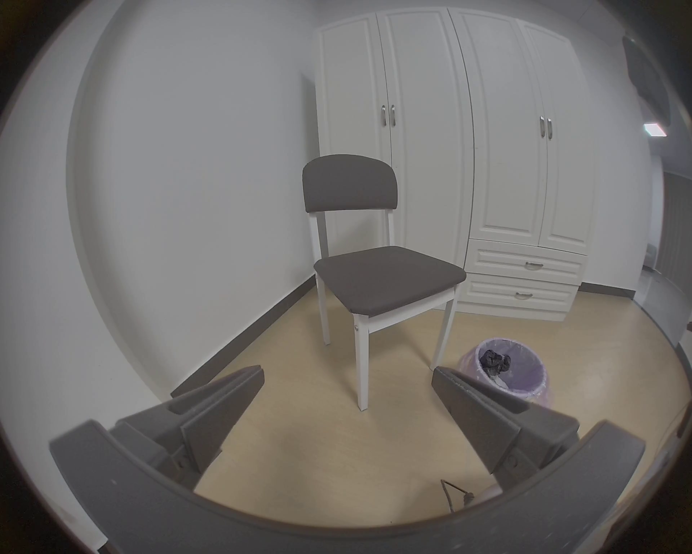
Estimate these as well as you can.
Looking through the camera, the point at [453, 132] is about 651 mm away.
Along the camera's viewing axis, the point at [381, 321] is 419 mm out.
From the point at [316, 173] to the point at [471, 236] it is 786 mm.
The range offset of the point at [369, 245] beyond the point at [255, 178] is 235 mm.
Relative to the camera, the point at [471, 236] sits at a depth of 816 mm.
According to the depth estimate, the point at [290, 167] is 1034 mm from the camera.
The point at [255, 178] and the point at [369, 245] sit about 706 mm from each other.
